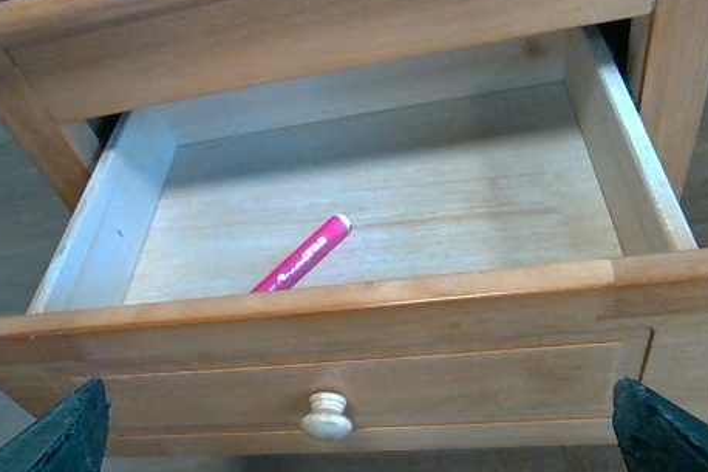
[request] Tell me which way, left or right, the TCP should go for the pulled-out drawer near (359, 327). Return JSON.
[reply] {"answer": "right"}
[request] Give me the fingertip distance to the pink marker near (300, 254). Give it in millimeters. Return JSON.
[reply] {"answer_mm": 318}
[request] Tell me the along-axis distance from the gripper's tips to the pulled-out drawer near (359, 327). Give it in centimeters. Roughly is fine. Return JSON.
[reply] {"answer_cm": 14}
